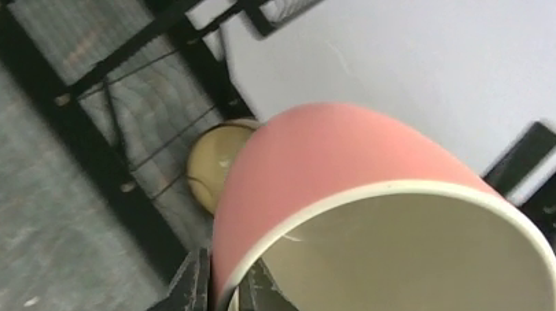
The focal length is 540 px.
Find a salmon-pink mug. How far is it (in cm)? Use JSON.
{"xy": [380, 236], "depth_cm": 19.6}
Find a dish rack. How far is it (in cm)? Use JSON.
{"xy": [103, 21], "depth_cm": 66.3}
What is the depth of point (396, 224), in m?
0.19
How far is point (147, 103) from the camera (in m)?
0.66
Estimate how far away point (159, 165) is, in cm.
62.5
